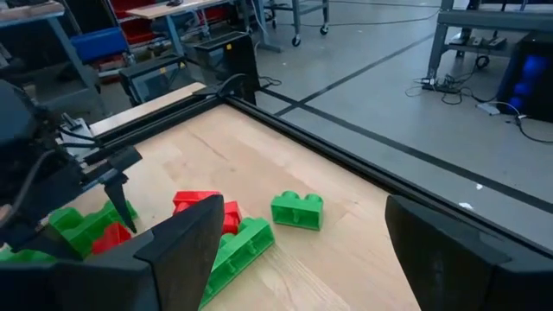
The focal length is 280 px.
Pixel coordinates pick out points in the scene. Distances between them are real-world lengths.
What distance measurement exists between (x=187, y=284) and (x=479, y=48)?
2.758 meters

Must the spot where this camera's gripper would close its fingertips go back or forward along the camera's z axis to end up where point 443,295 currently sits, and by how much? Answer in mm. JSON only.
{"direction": "back", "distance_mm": 35}

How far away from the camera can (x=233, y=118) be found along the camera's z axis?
0.606 m

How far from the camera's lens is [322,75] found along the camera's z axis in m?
2.738

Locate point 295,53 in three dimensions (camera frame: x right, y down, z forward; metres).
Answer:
(0.207, -1.244, 3.354)

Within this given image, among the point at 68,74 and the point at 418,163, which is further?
the point at 68,74

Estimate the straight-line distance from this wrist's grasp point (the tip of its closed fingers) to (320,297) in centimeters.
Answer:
22.0

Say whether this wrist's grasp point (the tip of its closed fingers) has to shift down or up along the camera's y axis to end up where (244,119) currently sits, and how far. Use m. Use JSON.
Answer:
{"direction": "up", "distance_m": 0.097}

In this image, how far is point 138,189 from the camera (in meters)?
0.458

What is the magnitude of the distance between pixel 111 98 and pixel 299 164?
10.112ft

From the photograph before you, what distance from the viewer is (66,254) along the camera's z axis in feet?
0.917

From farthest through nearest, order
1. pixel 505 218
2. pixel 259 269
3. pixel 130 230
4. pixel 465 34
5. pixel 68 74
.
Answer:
1. pixel 68 74
2. pixel 465 34
3. pixel 505 218
4. pixel 130 230
5. pixel 259 269

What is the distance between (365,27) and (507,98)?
2.343m

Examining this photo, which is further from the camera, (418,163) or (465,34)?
(465,34)

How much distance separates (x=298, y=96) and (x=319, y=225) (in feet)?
7.228

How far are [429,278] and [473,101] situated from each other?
2464 mm

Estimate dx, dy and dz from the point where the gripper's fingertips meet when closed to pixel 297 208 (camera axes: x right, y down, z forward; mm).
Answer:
(14, 45, 234)

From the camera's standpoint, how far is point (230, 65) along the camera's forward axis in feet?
7.855

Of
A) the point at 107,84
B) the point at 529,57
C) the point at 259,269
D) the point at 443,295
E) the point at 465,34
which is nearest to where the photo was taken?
the point at 443,295

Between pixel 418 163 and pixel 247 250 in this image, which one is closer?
pixel 247 250

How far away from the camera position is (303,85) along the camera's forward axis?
2.618m

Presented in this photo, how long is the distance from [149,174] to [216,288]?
0.272 meters

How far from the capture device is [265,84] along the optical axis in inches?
108.04

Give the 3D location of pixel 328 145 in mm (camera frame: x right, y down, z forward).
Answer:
(83, -18, 458)

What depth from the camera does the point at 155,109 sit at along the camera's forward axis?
25.44 inches

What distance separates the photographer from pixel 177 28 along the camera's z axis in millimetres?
3379

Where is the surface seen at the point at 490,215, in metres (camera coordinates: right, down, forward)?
(0.991, 0.275, 1.291)
